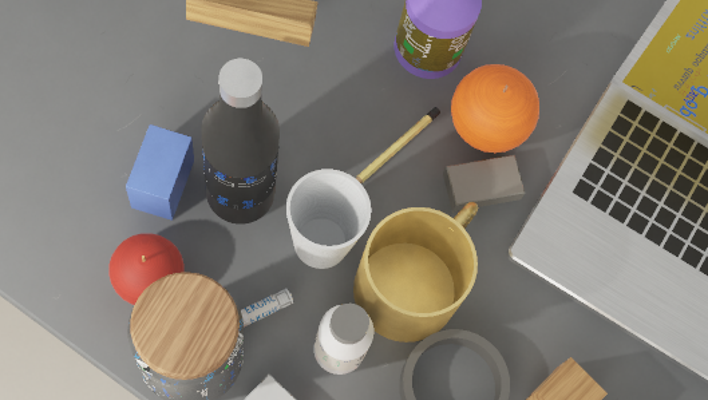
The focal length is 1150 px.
Operator: Not the pixel distance, the real one: how far is the bottle at x=438, y=19 from the spot at pixel x=380, y=64 (centimeters)? Number only.
Robot: 10.8
Operator: How far back from the lens is the spot at pixel x=426, y=339 (centimeters)? Number only.
Robot: 96.1
Operator: I want to know how far the spot at pixel x=550, y=377 is from the camera. Use centimeters. Number only.
Robot: 94.1
Operator: How far off is the bottle at x=438, y=19 from whoever took this picture (centimeters)? Number only.
Robot: 97.7
Operator: Now determine: the spot at pixel x=380, y=64 or the spot at pixel x=196, y=328, which is farther from the camera?
Robot: spot at pixel x=380, y=64
